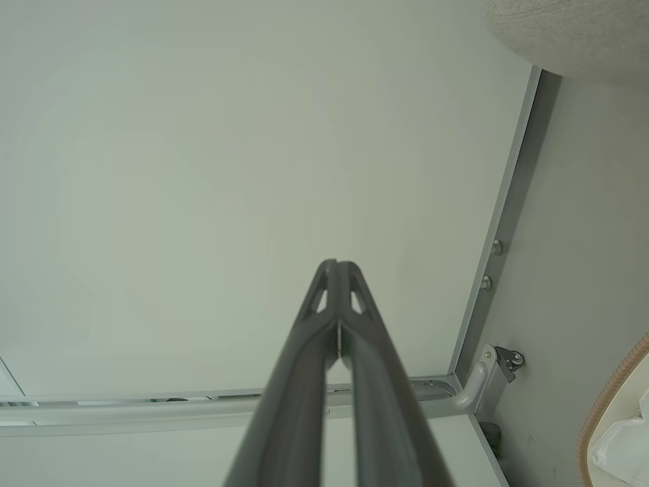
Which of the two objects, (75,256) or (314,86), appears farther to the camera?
(75,256)

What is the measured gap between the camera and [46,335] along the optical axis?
2.398 feet

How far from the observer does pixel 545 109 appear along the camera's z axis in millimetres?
639

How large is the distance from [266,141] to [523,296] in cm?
62.8

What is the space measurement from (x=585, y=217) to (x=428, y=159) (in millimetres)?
285

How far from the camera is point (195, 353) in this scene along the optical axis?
79.7 cm

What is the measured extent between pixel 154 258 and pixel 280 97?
403 millimetres

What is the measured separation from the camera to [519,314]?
0.73 meters

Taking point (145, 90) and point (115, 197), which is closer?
point (145, 90)

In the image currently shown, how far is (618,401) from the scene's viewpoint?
0.36m

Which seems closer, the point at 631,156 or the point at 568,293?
the point at 631,156

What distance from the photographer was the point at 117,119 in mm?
546

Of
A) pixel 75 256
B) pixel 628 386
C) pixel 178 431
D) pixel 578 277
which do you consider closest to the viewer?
pixel 628 386

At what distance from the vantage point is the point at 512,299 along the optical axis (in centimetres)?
76.0

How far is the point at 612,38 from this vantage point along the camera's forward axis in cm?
19.3

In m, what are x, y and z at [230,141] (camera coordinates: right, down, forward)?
(-0.166, -0.180, 0.584)

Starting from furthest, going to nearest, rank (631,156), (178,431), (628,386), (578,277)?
(178,431) > (578,277) > (631,156) > (628,386)

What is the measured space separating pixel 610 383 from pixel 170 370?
85.2cm

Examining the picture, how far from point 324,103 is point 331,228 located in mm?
240

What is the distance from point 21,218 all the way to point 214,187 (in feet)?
1.20

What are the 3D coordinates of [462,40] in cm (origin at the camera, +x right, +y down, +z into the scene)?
(22.9, -33.8, 53.9)

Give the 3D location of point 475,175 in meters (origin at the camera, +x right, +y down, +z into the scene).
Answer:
(0.301, -0.135, 0.653)

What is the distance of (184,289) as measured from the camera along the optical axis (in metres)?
0.71
